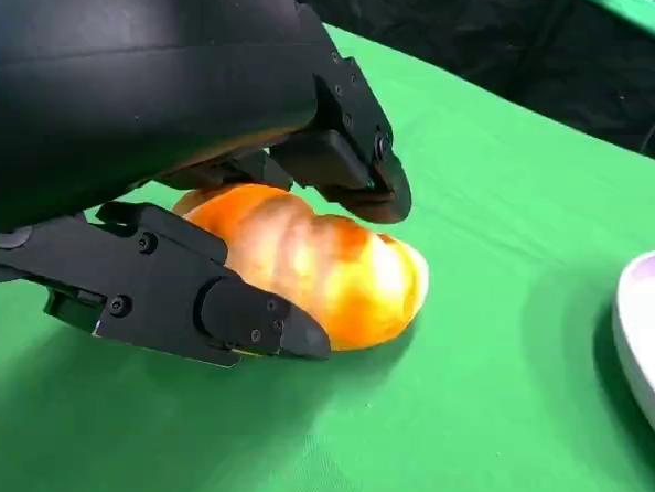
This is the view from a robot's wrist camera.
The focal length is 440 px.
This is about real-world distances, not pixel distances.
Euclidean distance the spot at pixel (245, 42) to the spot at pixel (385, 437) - 13 cm
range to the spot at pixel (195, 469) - 13 cm
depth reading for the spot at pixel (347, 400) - 16 cm
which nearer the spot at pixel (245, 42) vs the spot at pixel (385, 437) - the spot at pixel (245, 42)
